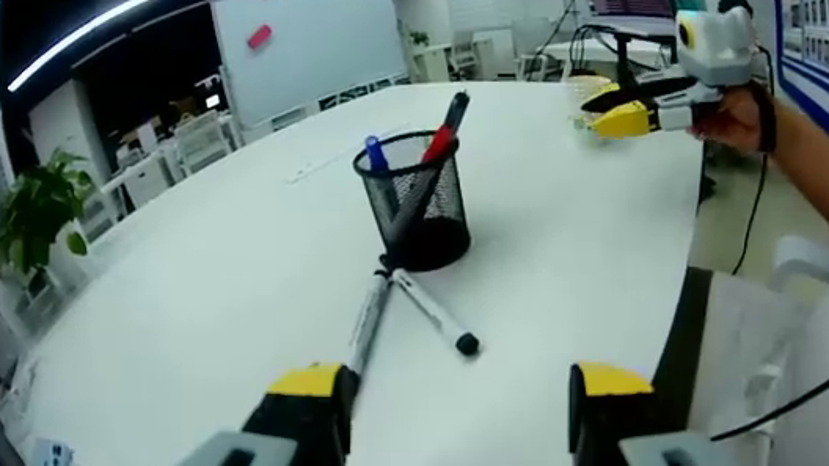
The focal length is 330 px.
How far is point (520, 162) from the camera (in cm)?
43.8
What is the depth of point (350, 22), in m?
1.287
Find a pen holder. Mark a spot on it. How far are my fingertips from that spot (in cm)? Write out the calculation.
Where the fingertips would meet: at (453, 334), depth ≈ 12.4 cm
Pen holder: at (413, 195), depth ≈ 24.3 cm
Ahead = object depth - fingertip depth = 24.3 - 12.4 = 11.9 cm
Right of the fingertips ≈ -3.2 cm
Down from the fingertips ≈ -6.0 cm
Total distance = √(ahead² + right² + down²) = √(11.9² + (-3.2)² + (-6.0)²) = 13.7 cm
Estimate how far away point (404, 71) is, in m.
1.573
